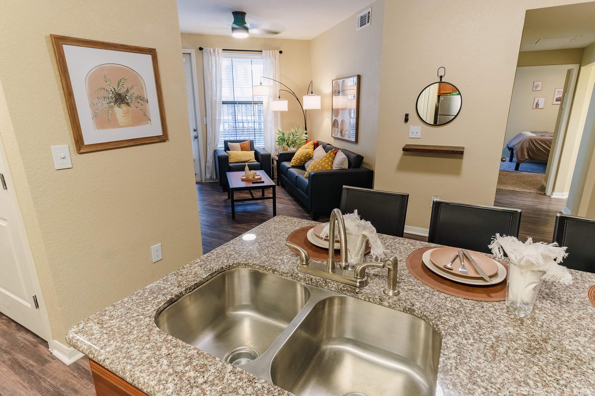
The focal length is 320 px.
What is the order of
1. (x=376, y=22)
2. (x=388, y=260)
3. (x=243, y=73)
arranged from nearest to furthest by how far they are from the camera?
(x=388, y=260)
(x=376, y=22)
(x=243, y=73)

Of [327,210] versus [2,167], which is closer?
[2,167]

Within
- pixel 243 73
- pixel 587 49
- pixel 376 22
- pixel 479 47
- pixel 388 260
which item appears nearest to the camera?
pixel 388 260

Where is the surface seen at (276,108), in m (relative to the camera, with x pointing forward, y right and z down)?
(5.69, -0.38, -1.61)

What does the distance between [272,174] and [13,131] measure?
464cm

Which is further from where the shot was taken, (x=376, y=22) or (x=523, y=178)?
(x=523, y=178)

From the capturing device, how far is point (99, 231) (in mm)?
1893

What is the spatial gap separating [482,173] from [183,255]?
289 cm

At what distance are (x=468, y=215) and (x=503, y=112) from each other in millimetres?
1874

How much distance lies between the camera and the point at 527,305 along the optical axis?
939 mm

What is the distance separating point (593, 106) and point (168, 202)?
4.71 m

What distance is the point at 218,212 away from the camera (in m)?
4.47

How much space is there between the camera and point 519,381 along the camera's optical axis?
0.72 metres

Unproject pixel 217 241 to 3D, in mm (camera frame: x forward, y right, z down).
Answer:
(3520, -884, 482)

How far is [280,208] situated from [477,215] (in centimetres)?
328

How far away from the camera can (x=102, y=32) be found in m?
1.77

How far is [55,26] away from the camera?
1577 mm

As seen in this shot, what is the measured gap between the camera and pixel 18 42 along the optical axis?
4.78ft

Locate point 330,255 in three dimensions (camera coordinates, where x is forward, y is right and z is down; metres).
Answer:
(1.15, 0.12, 0.21)

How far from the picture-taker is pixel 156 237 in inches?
89.7

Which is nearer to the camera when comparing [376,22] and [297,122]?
[376,22]

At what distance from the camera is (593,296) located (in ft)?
3.42

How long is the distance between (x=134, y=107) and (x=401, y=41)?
2.61 m
